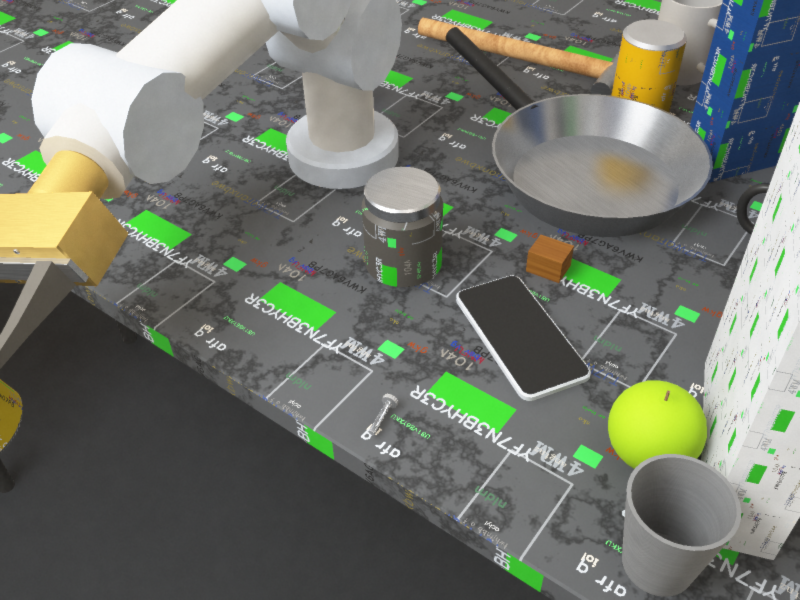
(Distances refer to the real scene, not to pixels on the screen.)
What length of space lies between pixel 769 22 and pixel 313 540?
40.07 inches

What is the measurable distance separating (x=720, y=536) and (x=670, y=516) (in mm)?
53

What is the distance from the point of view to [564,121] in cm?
100.7

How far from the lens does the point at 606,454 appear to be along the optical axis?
26.88 inches

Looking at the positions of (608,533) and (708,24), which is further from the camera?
(708,24)

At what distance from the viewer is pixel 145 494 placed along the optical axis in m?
1.45

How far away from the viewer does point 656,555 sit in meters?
0.55

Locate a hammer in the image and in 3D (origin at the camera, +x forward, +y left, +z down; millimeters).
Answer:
(532, 53), at (1133, -181, -338)

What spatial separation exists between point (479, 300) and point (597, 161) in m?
0.28

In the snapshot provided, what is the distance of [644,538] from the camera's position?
21.50 inches

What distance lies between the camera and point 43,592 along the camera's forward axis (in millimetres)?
1324

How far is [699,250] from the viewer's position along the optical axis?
0.86 meters

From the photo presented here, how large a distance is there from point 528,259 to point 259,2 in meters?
0.35

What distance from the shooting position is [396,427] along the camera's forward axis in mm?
706

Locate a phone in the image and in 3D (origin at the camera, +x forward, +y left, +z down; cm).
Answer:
(522, 338), at (76.6, -11.4, 3.6)

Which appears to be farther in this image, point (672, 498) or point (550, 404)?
point (550, 404)

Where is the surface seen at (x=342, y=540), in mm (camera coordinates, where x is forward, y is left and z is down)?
(1381, 96, 402)

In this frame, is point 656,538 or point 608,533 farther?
point 608,533

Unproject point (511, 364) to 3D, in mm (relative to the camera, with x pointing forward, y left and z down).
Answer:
(744, -100, 58)
